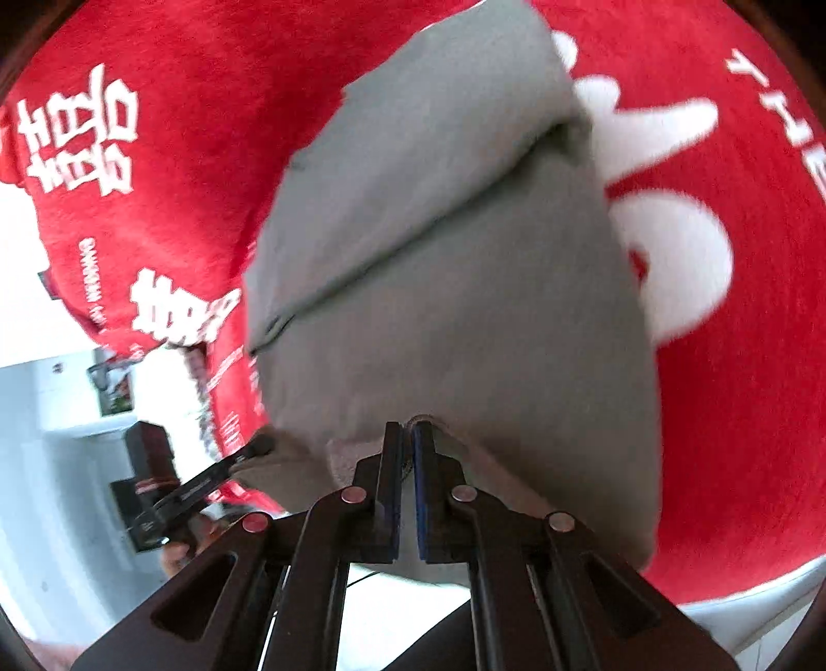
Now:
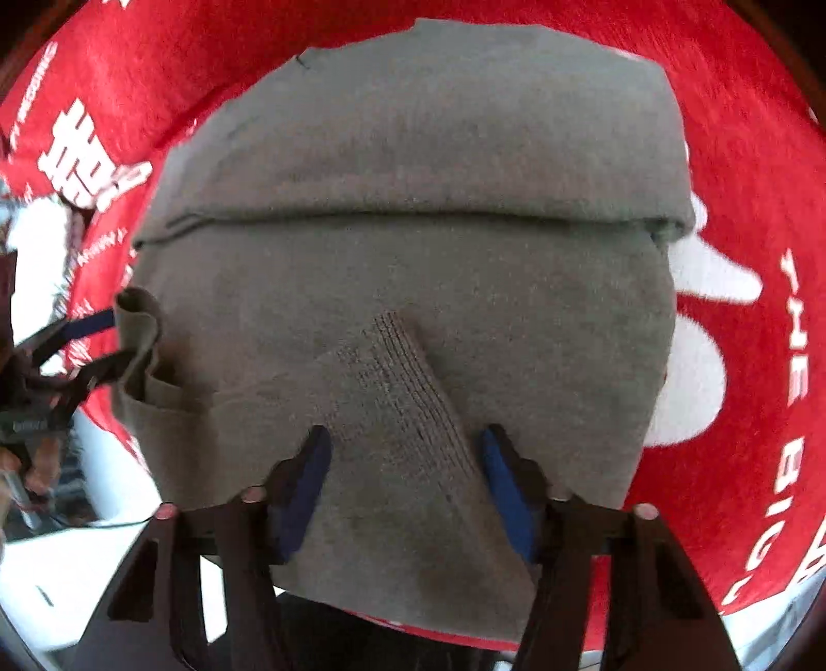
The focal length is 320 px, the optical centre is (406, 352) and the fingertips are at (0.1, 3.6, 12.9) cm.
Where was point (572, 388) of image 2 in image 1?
[560, 317]
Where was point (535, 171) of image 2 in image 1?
[462, 155]
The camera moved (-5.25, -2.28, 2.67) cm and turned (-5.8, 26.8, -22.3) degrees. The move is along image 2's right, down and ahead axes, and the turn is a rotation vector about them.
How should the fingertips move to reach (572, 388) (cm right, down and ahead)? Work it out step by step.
In image 1: (560, 317)
Lens distortion: large, but it mostly cancels out here
Without the rotation = (560, 317) rotated by (5.8, -26.8, 22.3) degrees = (411, 318)
Shift in x = 411 − 572 = -161 px
Pixels from centre = 411 − 406 = 5 px
Depth = (focal length × move right − pixels from centre × move ahead) ÷ shift = (320 × (-5.25) − 5 × 2.67) ÷ (-161) = (-1680 − 13.35) ÷ (-161) = -1693.35 ÷ (-161) = 10.5 cm
Right of the camera ≈ 6.1 cm
Down from the camera ≈ 1.3 cm
Offset = (right, down, depth) − fingertips = (6.1, 1.3, 10.5) − (0.1, 3.6, 12.9) = (6.0, -2.3, -2.4) cm
Would the fingertips close on that exact spot? no
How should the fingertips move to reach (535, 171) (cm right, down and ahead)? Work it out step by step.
In image 1: (462, 155)
Lens distortion: large, but it mostly cancels out here
Without the rotation = (462, 155) rotated by (5.8, -26.8, 22.3) degrees = (394, 123)
Shift in x = 394 − 535 = -141 px
Pixels from centre = 394 − 406 = -12 px
Depth = (focal length × move right − pixels from centre × move ahead) ÷ shift = (320 × (-5.25) − (-12) × 2.67) ÷ (-141) = (-1680 − (-32.04)) ÷ (-141) = -1647.96 ÷ (-141) = 11.7 cm
Right of the camera ≈ 5.8 cm
Down from the camera ≈ -8.1 cm
Offset = (right, down, depth) − fingertips = (5.8, -8.1, 11.7) − (0.1, 3.6, 12.9) = (5.7, -11.7, -1.2) cm
Would the fingertips close on that exact spot? no
